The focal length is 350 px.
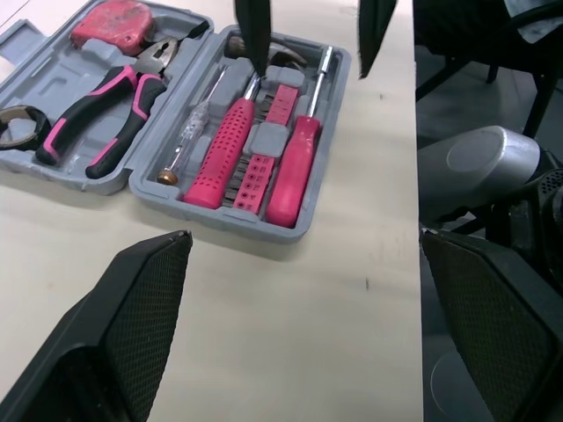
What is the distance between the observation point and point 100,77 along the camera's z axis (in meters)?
0.274

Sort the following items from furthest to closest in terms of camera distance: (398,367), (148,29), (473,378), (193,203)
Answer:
(148,29) → (193,203) → (398,367) → (473,378)

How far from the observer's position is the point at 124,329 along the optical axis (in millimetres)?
62

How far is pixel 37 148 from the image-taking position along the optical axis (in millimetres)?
236

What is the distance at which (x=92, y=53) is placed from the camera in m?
0.286

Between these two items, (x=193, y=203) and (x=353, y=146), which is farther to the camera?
(x=353, y=146)

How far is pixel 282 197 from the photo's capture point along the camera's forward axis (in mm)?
219

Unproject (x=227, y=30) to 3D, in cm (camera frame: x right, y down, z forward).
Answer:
(-5.0, -16.3, 31.0)

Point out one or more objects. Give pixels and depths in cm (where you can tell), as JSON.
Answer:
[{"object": "hammer", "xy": [225, 144], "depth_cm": 24.3}, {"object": "tape roll", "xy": [10, 131]}, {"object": "pink-handled driver", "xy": [294, 167], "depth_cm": 23.3}, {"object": "pliers", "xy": [132, 127], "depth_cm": 24.8}, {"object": "tool case", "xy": [225, 227], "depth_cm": 21.9}, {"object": "clear-handled screwdriver", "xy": [189, 131]}]

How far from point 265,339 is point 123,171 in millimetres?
141

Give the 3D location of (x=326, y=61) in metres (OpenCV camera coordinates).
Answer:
(0.039, -0.132, 0.301)

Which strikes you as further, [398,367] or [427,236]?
[398,367]

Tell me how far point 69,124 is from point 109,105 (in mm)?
35

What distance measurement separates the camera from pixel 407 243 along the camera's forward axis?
23.5 centimetres

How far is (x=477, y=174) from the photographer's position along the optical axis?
13.95 inches

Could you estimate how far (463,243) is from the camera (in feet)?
0.273

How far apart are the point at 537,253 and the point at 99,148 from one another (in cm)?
33.2

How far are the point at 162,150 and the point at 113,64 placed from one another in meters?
0.108
